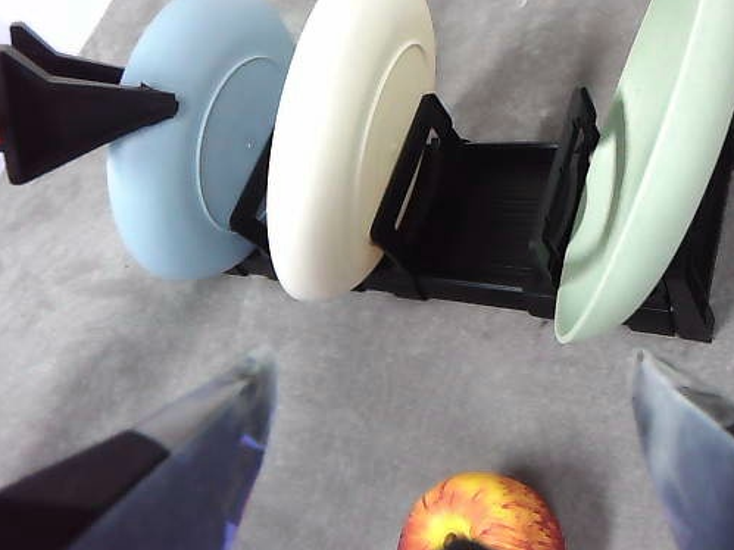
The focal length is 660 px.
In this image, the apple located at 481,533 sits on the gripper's right.
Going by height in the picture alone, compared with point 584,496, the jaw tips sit higher.
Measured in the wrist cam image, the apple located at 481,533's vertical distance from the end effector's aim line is 14.3 cm down.
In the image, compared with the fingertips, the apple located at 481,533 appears lower.
